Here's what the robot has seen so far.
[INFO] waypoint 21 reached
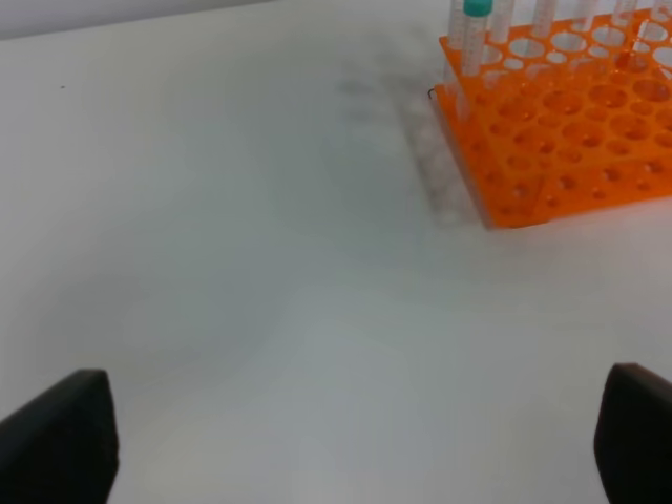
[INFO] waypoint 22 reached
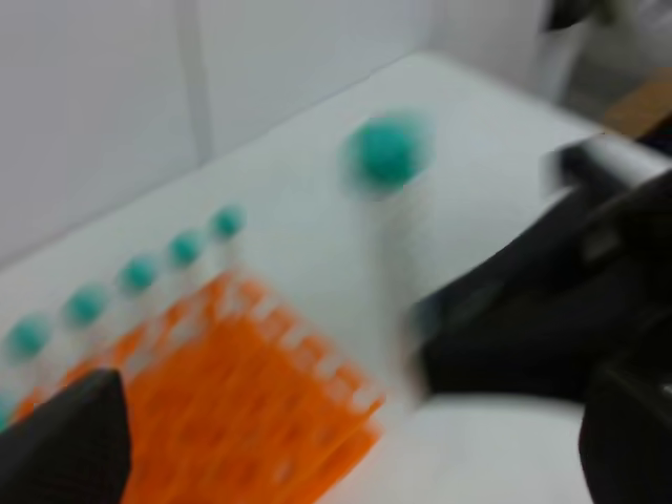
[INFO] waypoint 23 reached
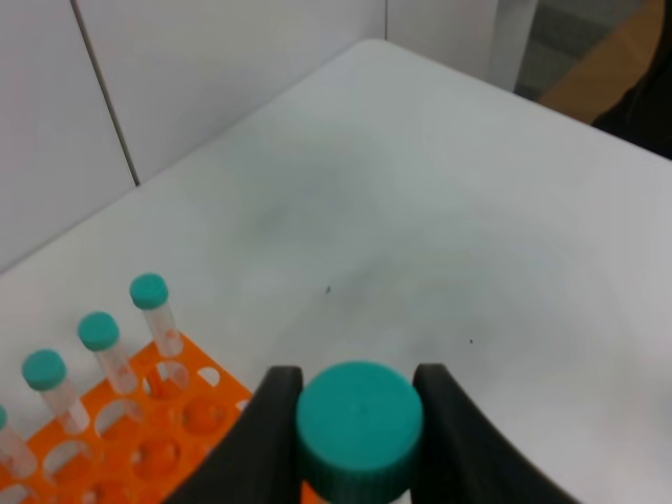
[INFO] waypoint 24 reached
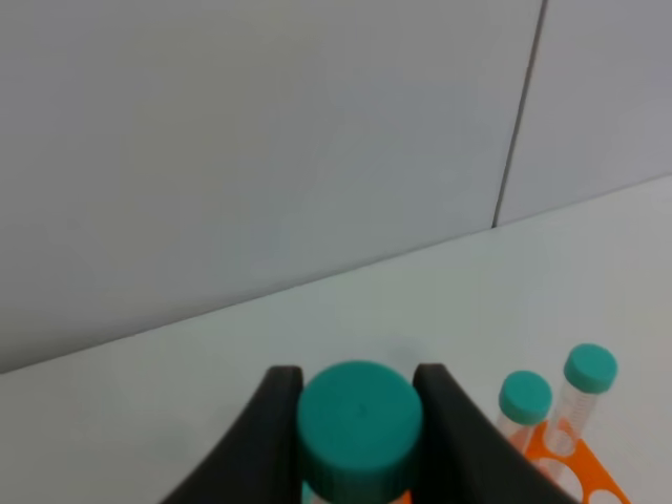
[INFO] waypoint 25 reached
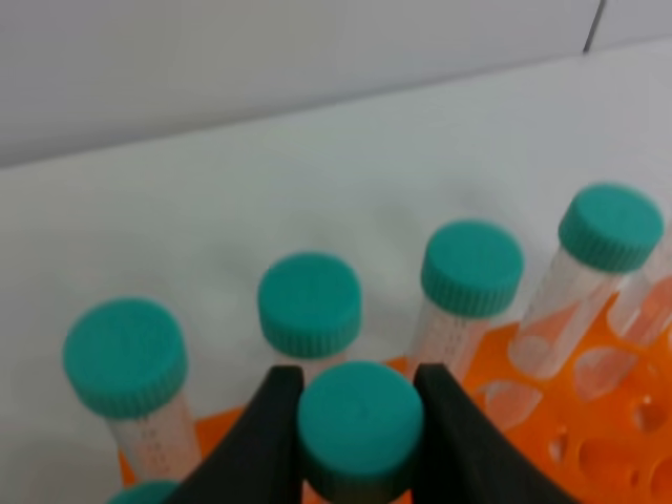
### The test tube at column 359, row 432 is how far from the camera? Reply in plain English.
Somewhere near 9.7 centimeters.

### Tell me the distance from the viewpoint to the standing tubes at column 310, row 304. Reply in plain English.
Close to 12.4 centimeters.

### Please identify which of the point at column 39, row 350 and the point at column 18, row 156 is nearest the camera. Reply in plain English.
The point at column 39, row 350, by the look of it.

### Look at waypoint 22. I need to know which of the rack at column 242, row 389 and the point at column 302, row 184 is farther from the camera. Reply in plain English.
The point at column 302, row 184 is deeper.

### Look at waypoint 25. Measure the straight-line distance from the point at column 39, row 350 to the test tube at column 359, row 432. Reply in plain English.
~20.4 centimeters

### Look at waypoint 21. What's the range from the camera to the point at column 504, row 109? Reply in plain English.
About 46.8 centimeters.

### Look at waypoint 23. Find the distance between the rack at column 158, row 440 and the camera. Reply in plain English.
39.1 centimeters, roughly.

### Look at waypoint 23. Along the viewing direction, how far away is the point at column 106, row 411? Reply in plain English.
About 40.9 centimeters.

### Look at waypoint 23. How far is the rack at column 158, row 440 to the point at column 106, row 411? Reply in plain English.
Estimated: 4.4 centimeters.

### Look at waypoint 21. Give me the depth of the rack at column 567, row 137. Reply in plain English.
45.4 centimeters from the camera.

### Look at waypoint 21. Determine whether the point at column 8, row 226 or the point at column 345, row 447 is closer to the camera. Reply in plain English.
Going with the point at column 345, row 447.

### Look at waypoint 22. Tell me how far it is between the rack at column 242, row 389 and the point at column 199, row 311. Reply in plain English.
Roughly 7.9 centimeters.

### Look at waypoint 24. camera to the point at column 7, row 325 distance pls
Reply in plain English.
It's about 40.7 centimeters away.

